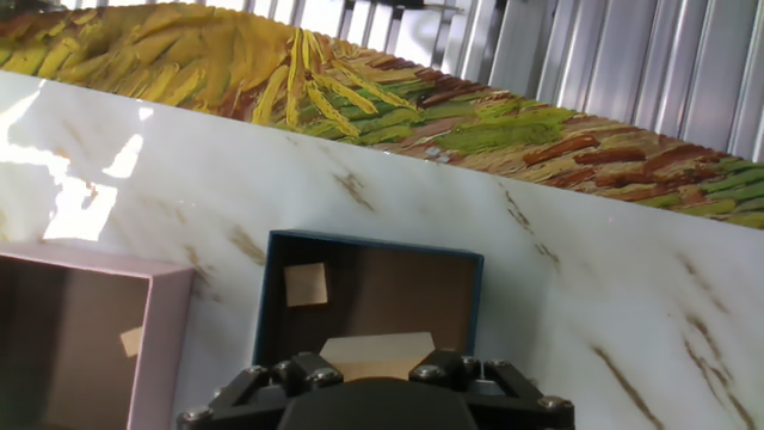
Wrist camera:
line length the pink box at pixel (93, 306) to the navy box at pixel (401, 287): 24.8 centimeters
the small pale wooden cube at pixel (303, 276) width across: 3.0 centimeters
